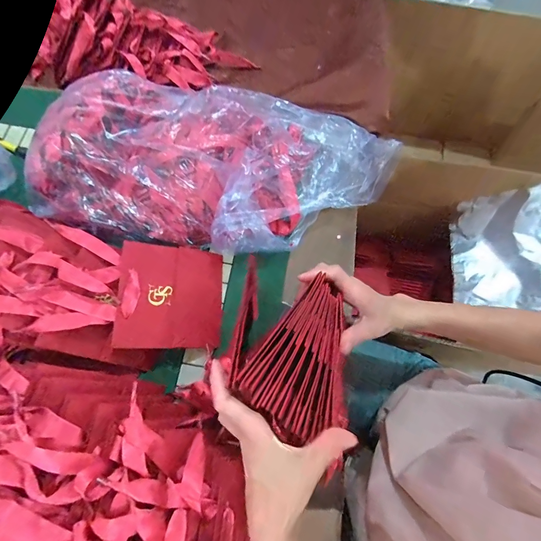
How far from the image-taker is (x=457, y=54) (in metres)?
0.97

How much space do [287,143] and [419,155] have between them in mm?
838

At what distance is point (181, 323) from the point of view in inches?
16.31

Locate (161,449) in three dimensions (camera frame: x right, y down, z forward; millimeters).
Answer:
(-107, 174, 297)

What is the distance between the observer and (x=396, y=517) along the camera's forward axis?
0.28m

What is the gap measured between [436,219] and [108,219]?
2.462 feet

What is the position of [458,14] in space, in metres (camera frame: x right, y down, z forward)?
(0.501, -0.683, 0.812)

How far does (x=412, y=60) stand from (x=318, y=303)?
1.13m

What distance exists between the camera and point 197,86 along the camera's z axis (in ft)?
1.77

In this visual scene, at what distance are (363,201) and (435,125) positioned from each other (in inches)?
45.46

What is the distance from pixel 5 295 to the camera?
0.35 metres

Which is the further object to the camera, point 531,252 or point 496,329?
point 531,252

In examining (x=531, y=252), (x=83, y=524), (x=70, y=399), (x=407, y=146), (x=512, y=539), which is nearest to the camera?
(x=512, y=539)

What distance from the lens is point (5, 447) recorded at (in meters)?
0.27

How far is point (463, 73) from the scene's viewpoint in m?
1.05

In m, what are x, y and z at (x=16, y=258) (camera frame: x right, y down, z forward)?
(-0.323, -0.015, 0.386)

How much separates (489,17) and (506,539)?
1.11m

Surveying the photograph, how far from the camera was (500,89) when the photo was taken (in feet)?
3.60

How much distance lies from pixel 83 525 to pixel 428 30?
4.203 ft

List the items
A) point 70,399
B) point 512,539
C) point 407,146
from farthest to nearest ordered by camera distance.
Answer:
point 407,146
point 70,399
point 512,539

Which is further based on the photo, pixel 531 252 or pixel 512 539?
pixel 531 252

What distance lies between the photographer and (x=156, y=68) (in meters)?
0.53

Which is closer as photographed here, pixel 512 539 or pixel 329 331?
pixel 512 539
